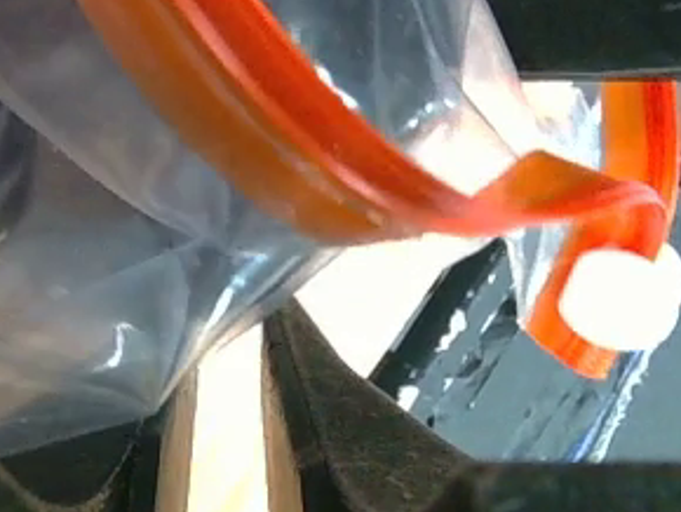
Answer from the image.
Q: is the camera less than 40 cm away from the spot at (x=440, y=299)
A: Yes
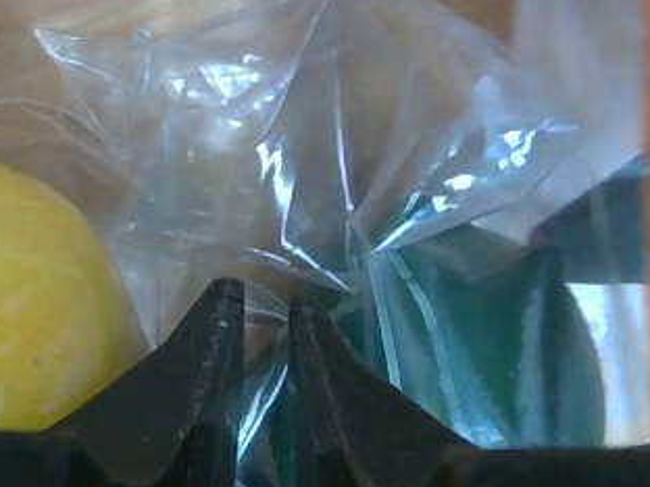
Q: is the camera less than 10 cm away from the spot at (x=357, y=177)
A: No
